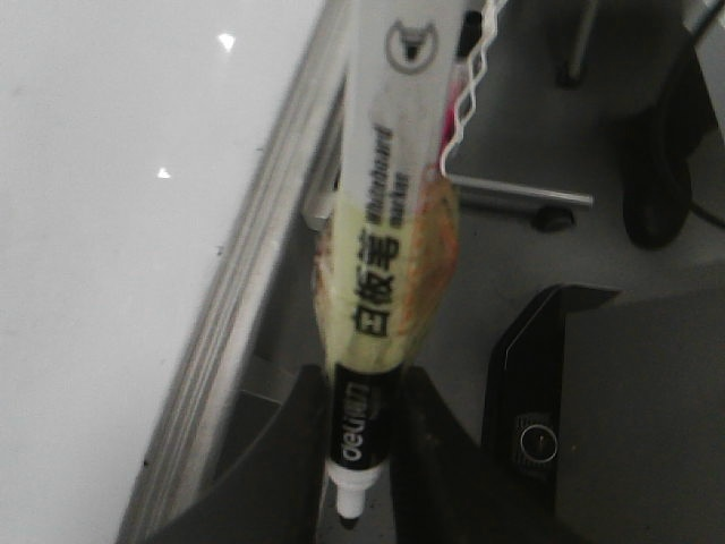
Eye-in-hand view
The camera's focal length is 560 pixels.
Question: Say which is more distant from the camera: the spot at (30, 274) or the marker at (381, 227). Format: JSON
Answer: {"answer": "spot at (30, 274)"}

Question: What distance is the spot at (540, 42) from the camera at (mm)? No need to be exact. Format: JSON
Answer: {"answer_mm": 1277}

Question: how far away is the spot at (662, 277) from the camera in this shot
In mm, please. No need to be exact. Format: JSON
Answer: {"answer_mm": 1064}

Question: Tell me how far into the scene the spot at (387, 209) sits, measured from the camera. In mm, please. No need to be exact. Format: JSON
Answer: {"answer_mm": 80}

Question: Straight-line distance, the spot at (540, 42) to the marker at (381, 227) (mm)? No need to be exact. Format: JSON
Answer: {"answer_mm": 1345}

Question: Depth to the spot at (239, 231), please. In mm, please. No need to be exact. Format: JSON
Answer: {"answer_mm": 178}

